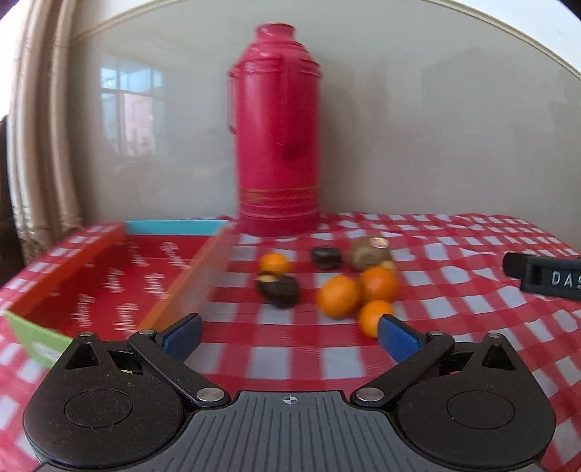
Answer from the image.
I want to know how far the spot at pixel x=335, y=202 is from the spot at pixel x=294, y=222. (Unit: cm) 17.2cm
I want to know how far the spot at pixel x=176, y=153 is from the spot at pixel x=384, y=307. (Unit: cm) 52.1cm
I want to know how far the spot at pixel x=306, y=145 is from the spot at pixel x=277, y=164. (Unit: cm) 5.3cm
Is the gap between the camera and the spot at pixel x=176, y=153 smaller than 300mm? nope
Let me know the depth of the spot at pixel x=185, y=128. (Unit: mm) 505mm
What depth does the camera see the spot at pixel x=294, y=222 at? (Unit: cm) 42.4cm
